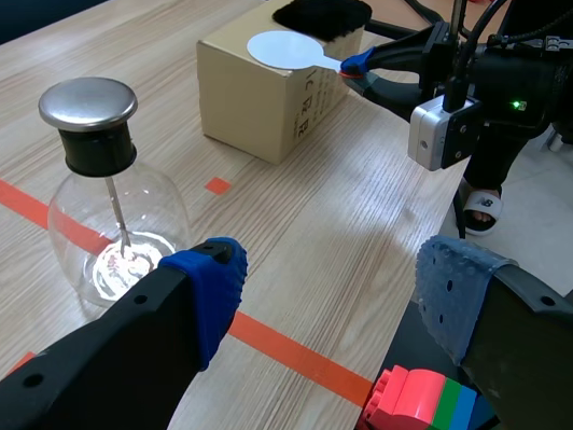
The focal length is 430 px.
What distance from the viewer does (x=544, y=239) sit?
4.884 ft

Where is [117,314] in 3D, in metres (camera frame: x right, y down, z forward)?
(-0.035, 0.021, 0.088)

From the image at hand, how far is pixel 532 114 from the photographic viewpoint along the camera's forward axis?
301mm

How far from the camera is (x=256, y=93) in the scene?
39.9 centimetres

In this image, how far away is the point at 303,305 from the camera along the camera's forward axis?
0.330 m

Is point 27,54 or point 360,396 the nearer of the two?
point 360,396

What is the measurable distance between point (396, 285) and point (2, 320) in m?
0.300

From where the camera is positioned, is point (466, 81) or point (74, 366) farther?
point (466, 81)

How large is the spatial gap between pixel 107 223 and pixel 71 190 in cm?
3.0

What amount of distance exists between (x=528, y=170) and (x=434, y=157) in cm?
174.5

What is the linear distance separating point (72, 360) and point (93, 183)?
202 mm

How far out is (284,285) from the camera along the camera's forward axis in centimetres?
34.2

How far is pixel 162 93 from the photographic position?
51.6 centimetres

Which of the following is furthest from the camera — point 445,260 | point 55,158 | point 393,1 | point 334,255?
point 393,1

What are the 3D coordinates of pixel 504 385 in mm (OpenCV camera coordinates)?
(51, 40, 95)

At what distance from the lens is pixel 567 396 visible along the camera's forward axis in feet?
0.252

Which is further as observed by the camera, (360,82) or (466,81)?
(360,82)

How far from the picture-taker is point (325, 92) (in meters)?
0.469

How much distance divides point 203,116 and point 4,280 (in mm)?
238

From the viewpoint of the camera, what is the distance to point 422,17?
0.736m

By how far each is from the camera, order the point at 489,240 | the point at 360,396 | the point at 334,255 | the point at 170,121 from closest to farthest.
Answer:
the point at 360,396
the point at 334,255
the point at 170,121
the point at 489,240

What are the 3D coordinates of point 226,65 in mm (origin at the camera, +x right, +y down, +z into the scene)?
(-55, -137, 397)

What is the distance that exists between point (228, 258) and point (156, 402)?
4.4 centimetres
